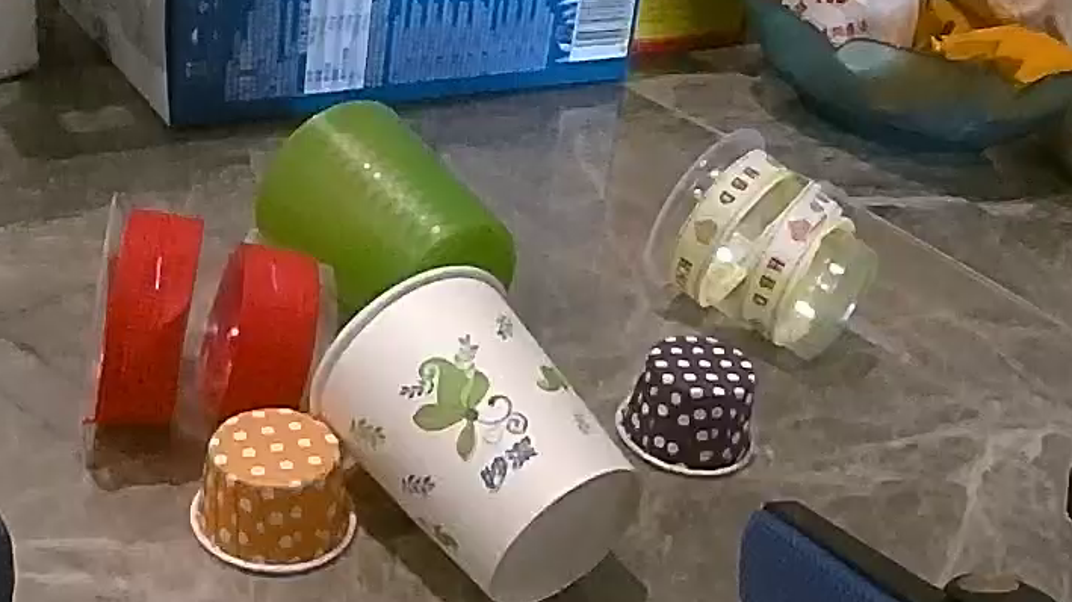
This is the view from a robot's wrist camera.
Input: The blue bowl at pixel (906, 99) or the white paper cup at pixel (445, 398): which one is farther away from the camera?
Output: blue bowl
